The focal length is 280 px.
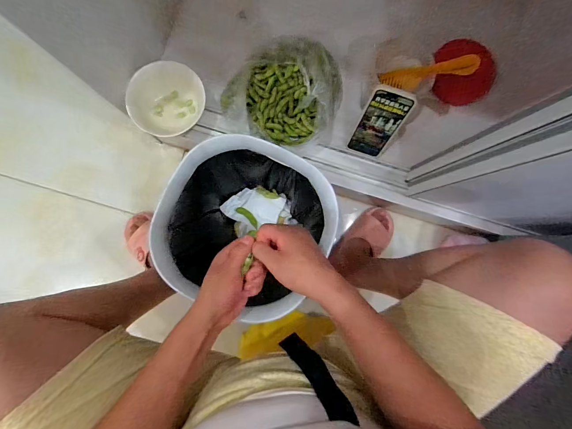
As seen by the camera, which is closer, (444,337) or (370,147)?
(444,337)

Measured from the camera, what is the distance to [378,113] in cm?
53.5

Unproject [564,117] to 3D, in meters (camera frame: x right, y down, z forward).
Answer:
(0.296, -0.103, 0.299)

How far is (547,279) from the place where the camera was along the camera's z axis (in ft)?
1.045

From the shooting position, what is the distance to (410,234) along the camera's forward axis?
2.524ft

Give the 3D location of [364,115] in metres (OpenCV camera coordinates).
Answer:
(0.153, -0.193, 0.549)

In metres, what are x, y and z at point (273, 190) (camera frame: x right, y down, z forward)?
(-0.027, -0.050, 0.603)

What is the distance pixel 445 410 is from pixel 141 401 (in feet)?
1.067

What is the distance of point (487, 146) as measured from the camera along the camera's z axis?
40.6 cm

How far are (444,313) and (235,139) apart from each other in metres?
0.382

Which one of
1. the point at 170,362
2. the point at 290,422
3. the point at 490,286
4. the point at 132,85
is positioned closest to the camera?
the point at 290,422

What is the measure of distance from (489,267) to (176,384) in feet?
1.341

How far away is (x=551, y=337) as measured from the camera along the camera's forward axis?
314mm

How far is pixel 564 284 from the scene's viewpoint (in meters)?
0.310

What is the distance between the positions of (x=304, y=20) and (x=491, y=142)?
1.774ft

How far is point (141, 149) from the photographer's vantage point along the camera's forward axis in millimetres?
728

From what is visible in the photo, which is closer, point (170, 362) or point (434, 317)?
point (170, 362)

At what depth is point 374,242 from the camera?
684 millimetres

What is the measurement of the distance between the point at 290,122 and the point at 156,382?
502 millimetres

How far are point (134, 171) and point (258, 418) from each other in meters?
0.667

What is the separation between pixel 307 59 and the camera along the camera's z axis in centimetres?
56.6

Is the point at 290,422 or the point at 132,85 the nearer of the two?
the point at 290,422

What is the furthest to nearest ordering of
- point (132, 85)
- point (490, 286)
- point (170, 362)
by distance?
point (132, 85), point (490, 286), point (170, 362)
